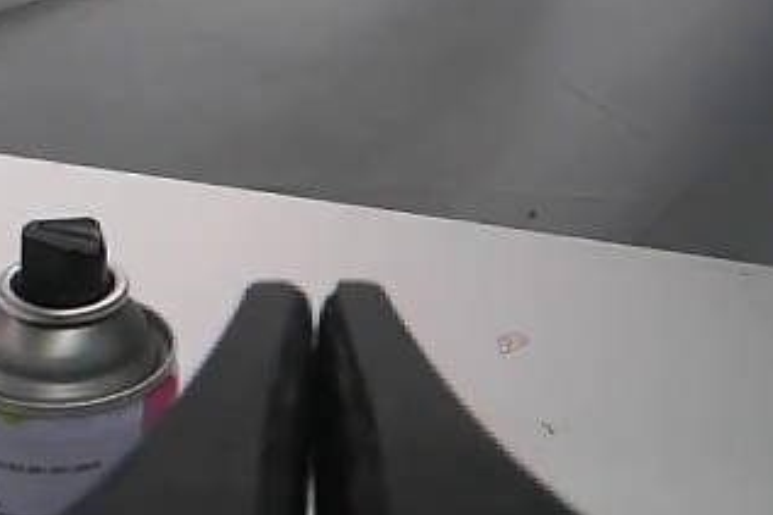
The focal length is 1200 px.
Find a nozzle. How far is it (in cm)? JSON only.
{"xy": [59, 252], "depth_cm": 28.8}
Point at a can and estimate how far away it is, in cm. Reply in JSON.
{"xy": [49, 447], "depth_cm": 28.2}
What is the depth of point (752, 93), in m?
1.009
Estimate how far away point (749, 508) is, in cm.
48.1
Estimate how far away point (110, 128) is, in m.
1.051
